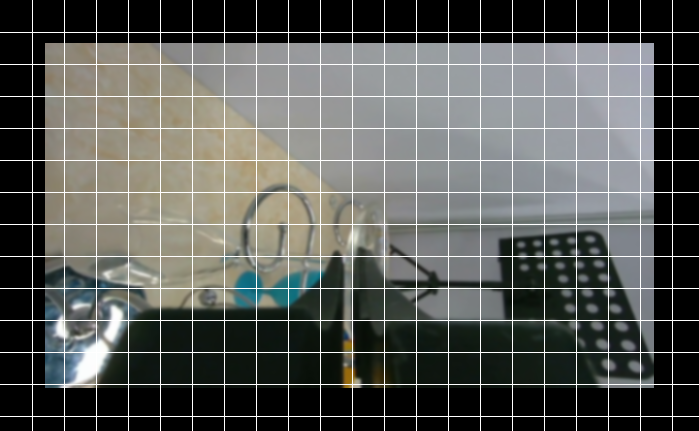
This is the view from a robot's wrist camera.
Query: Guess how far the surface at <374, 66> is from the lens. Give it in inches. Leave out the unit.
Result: 18.4
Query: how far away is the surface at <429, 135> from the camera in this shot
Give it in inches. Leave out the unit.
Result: 25.1
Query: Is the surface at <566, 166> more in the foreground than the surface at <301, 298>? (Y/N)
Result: N
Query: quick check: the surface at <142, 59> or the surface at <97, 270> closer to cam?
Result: surface at <97, 270>
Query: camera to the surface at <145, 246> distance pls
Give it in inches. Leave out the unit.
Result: 16.6
